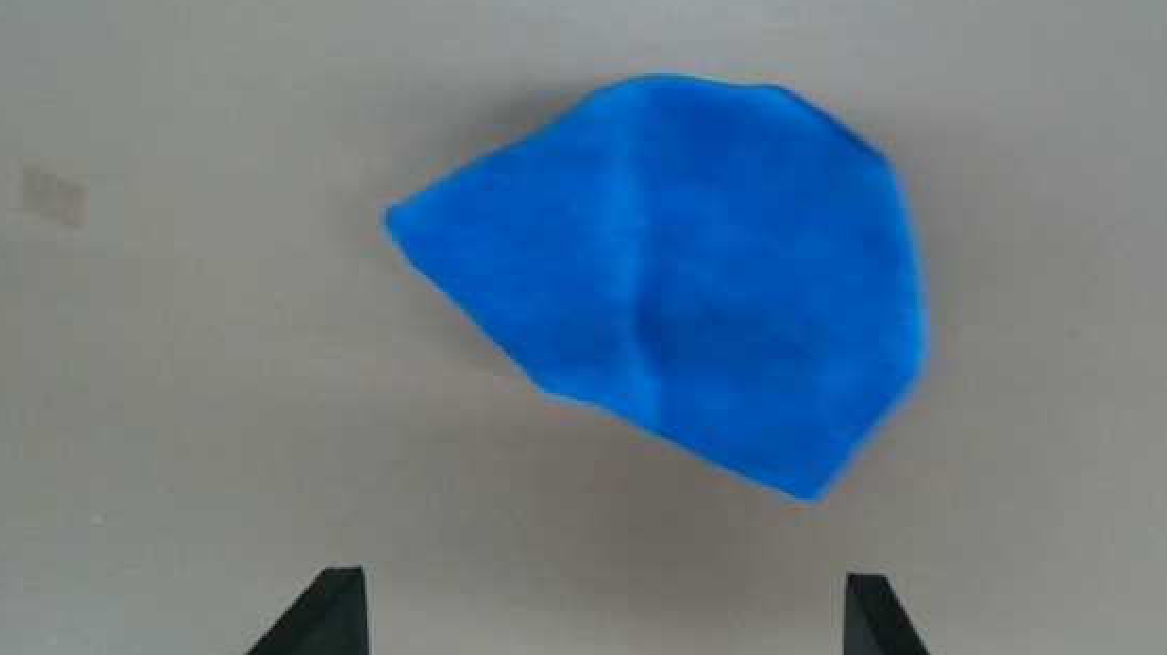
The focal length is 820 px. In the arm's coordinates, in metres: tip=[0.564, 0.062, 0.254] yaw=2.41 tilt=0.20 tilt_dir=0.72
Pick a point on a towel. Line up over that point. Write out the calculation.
Towel: at (683, 284)
Where the gripper would land: (650, 259)
Gap right in the image ≈ 0.016 m
Gap up in the image ≈ -0.014 m
Image right, in the arm's axes = (cos(yaw), sin(yaw)) = (cos(2.41), sin(2.41)) = (-0.744, 0.668)
Image up, in the arm's axes = (-sin(yaw), cos(yaw)) = (-0.668, -0.744)
Move = gap right * image right + gap up * image up = 0.016 * (-0.744, 0.668) + (-0.014) * (-0.668, -0.744) = (-0.003, 0.021) m
Goal = tip + move = (0.564, 0.062) + (-0.003, 0.021) = (0.561, 0.083) m
Length of the move = sqrt((-0.003)^2 + 0.021^2) = 0.021 m
Lined up to begin with (within 0.02 m)? 0.021 >= 0.02, so no
